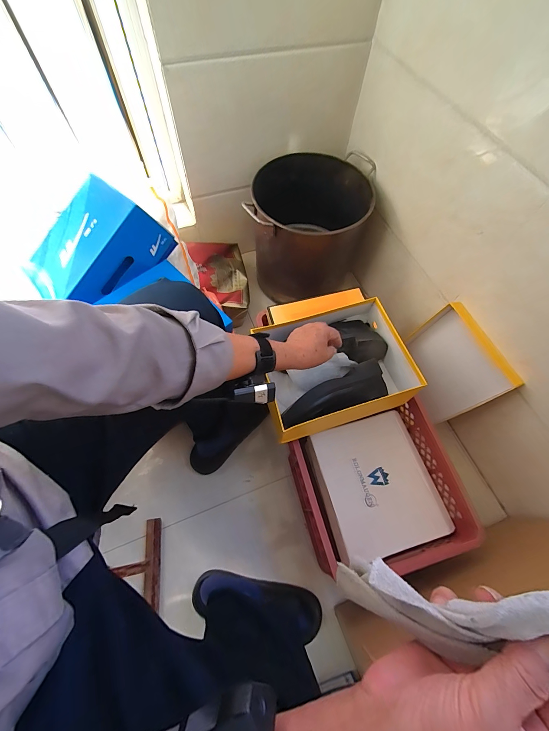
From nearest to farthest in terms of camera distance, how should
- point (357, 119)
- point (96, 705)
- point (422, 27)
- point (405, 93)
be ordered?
point (96, 705) → point (422, 27) → point (405, 93) → point (357, 119)

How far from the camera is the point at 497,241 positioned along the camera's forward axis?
0.593 metres

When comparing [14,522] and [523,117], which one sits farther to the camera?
[523,117]

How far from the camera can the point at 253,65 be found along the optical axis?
705mm

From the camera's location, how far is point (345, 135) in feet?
2.840

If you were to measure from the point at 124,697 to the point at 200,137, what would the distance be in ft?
3.469

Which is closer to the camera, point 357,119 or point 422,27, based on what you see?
point 422,27

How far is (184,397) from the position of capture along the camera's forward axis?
33.9cm

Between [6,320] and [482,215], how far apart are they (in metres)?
0.769

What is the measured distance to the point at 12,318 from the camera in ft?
0.627

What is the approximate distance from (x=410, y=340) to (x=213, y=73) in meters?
0.806

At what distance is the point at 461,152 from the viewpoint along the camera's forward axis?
1.998 ft

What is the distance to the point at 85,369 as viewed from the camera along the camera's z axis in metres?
0.233

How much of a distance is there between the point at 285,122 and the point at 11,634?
104.5cm

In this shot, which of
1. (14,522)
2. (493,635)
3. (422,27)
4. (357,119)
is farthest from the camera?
(357,119)

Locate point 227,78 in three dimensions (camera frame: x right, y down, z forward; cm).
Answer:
(-11.0, -67.3, 70.3)

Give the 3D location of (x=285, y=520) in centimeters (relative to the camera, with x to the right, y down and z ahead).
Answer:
(4.2, 60.8, 117.9)

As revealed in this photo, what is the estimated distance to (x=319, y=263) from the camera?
863 millimetres

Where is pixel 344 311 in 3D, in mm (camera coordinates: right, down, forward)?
(156, -121, 673)

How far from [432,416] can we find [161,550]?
2.459 ft

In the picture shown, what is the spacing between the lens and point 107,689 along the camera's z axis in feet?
1.001

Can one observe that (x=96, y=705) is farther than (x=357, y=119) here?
No

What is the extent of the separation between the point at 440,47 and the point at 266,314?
63.0 centimetres
